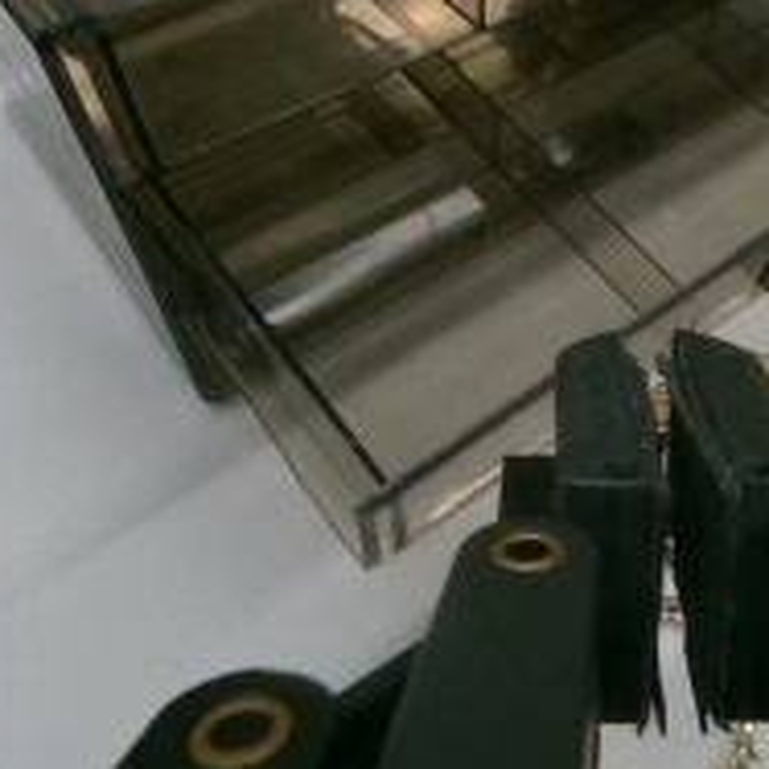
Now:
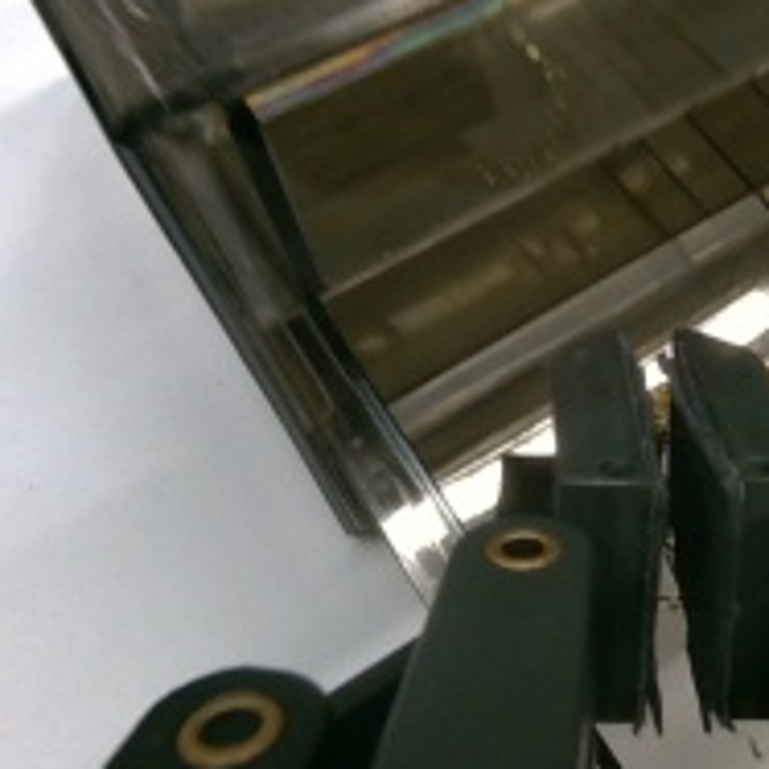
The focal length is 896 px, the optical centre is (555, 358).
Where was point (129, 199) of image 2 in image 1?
[35, 195]
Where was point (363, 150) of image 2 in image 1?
[174, 72]
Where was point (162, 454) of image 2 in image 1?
[60, 359]
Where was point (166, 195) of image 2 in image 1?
[64, 84]
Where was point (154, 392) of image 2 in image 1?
[54, 320]
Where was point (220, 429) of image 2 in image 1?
[104, 342]
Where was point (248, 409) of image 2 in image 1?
[126, 328]
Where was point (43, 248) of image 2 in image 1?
out of view
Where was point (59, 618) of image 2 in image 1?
out of view
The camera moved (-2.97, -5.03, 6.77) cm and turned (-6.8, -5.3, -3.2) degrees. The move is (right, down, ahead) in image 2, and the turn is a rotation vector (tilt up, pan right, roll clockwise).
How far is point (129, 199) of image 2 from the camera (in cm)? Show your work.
Same point in image 1: (35, 195)
Lens distortion: small
Without the rotation = (35, 195) rotated by (6.8, 5.3, 3.2) degrees = (139, 66)
Shift in y = 66 - 199 = -133 px
Pixels from centre = 66 - 358 = -292 px
Depth = (focal length · move down - pixels from centre · move ahead) / shift = (896 · (-5.03) - (-292) · 6.77) / (-133) = (-4506.88 - (-1976.84)) / (-133) = -2530.04 / (-133) = 19.0 cm
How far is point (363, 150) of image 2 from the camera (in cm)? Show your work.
Same point in image 1: (174, 72)
Lens distortion: small
Without the rotation = (174, 72) rotated by (6.8, 5.3, 3.2) degrees = (273, -57)
Shift in y = -57 - 150 = -207 px
Pixels from centre = -57 - 358 = -415 px
Depth = (focal length · move down - pixels from centre · move ahead) / shift = (896 · (-5.03) - (-415) · 6.77) / (-207) = (-4506.88 - (-2809.55)) / (-207) = -1697.33 / (-207) = 8.2 cm
